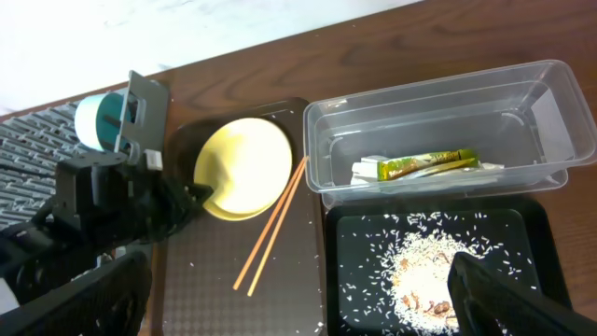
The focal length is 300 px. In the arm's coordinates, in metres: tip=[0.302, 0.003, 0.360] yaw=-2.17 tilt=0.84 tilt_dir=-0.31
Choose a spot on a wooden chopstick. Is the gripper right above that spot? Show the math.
Wooden chopstick: at (295, 177)
Going straight down, the gripper lands at: (377, 282)
Offset right in the image ≈ -0.119 m
Offset up in the image ≈ 0.164 m
Image right, in the arm's axes = (cos(yaw), sin(yaw)) = (cos(-2.17), sin(-2.17)) = (-0.564, -0.826)
Image up, in the arm's axes = (-sin(yaw), cos(yaw)) = (0.826, -0.564)
Move = offset right × image right + offset up × image up = -0.119 × (-0.564, -0.826) + 0.164 × (0.826, -0.564) = (0.203, 0.006) m
Goal = tip + move = (0.302, 0.003) + (0.203, 0.006) = (0.505, 0.009) m
Length of the move = √(0.203² + 0.006²) = 0.203 m
Lined up (within 0.02 m)? 0.203 ≥ 0.02, so no
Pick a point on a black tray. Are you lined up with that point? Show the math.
Black tray: at (525, 237)
Going straight down, the gripper lands at: (377, 282)
Offset right in the image ≈ 0.189 m
Offset up in the image ≈ 0.054 m
Image right, in the arm's axes = (cos(yaw), sin(yaw)) = (cos(-2.17), sin(-2.17)) = (-0.564, -0.826)
Image up, in the arm's axes = (-sin(yaw), cos(yaw)) = (0.826, -0.564)
Move = offset right × image right + offset up × image up = 0.189 × (-0.564, -0.826) + 0.054 × (0.826, -0.564) = (-0.062, -0.187) m
Goal = tip + move = (0.302, 0.003) + (-0.062, -0.187) = (0.240, -0.184) m
Length of the move = √((-0.062)² + (-0.187)²) = 0.197 m
Lined up (within 0.02 m)? 0.197 ≥ 0.02, so no
